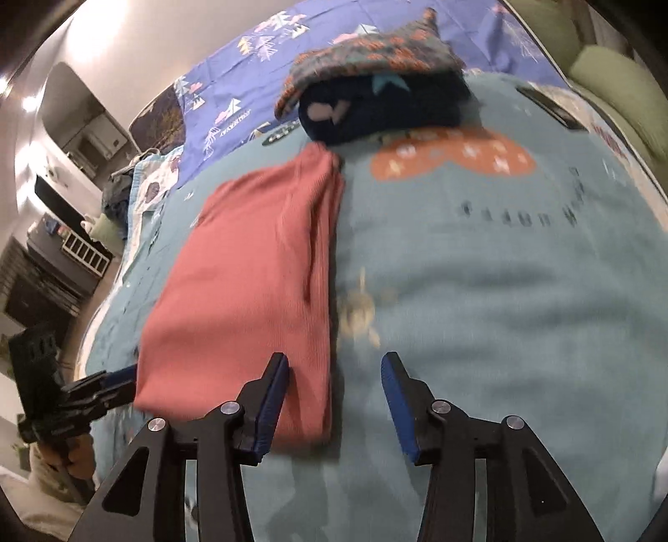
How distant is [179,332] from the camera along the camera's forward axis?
16.2cm

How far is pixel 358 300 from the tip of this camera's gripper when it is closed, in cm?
4.0

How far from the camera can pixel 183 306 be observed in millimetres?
174

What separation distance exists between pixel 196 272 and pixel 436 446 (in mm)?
208

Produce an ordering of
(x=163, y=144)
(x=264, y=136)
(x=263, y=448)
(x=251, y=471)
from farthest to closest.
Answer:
(x=163, y=144)
(x=264, y=136)
(x=251, y=471)
(x=263, y=448)

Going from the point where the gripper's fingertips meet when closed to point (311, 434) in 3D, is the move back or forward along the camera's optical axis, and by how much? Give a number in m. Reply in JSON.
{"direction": "back", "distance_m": 0.021}

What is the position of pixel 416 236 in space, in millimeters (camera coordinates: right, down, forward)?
(51, -36, 154)

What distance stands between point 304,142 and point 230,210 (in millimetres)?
151

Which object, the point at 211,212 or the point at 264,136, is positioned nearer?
the point at 211,212

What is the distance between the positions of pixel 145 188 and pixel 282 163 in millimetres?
1110

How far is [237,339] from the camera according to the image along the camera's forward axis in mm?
144

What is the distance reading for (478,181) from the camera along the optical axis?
159mm

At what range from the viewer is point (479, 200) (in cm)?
15.0

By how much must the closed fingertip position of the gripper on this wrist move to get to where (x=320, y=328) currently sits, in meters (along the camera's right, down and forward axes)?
(-0.009, -0.018, 0.006)

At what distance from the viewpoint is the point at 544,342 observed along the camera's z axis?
0.313ft

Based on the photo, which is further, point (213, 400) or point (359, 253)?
point (359, 253)

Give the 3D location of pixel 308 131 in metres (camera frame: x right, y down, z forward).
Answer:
(-0.033, -0.197, 0.270)

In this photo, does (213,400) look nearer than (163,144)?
Yes

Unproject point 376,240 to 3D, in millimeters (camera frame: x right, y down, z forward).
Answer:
(27, -34, 166)

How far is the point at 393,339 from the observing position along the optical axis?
130mm

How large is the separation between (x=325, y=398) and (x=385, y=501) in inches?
2.43

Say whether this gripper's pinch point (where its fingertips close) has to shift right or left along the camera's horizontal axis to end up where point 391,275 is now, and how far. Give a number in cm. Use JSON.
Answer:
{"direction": "right", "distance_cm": 3.2}

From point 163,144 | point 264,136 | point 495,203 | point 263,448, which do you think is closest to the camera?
point 263,448

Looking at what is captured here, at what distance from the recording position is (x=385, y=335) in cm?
13.3

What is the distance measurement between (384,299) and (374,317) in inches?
0.47

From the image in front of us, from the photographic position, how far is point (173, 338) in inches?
6.44

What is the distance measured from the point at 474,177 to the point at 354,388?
173 millimetres
